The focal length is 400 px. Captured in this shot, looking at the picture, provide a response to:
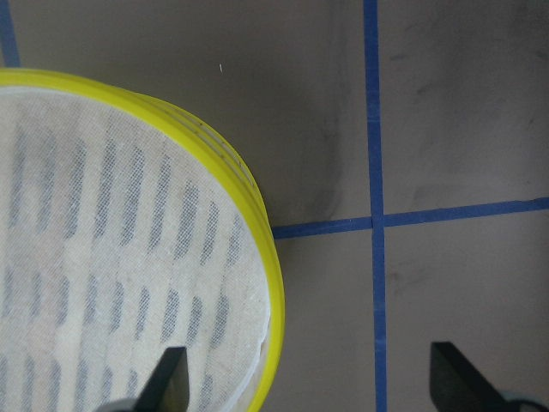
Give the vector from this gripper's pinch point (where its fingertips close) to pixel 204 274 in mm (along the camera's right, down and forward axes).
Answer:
(-51, -22, 52)

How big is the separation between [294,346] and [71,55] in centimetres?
26.9

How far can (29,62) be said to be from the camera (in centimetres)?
26.0

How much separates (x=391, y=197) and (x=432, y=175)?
1.42 inches

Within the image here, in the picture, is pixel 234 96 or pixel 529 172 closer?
pixel 234 96

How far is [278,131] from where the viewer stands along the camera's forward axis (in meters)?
0.286

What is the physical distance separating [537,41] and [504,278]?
187 mm

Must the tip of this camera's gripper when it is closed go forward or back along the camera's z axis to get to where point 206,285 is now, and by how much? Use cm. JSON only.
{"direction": "forward", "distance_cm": 5.4}

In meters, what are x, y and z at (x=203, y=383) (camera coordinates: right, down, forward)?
(-0.043, 0.103, 0.226)

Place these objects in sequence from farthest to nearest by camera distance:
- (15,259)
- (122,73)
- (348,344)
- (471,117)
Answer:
1. (348,344)
2. (471,117)
3. (122,73)
4. (15,259)

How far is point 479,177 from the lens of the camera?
0.309 metres

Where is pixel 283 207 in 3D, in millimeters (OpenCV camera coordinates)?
(3, 3, 298)

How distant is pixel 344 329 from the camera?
325 mm

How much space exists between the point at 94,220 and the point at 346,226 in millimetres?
180

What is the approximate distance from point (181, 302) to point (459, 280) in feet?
0.755

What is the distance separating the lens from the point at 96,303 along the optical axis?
21.2cm

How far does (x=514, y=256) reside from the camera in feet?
1.073

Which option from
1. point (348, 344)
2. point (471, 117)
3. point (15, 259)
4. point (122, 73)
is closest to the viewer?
point (15, 259)

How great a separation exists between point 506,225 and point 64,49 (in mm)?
352

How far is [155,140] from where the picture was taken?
0.615 feet

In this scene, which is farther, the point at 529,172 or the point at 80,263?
the point at 529,172

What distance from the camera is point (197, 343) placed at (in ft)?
0.725

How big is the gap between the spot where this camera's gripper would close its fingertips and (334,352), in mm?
184

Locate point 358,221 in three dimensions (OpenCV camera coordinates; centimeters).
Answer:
(6.1, 1.4, 30.7)

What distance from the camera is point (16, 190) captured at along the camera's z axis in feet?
0.629

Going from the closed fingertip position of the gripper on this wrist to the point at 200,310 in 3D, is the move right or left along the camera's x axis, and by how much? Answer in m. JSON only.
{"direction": "left", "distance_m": 0.054}

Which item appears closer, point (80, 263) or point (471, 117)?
point (80, 263)
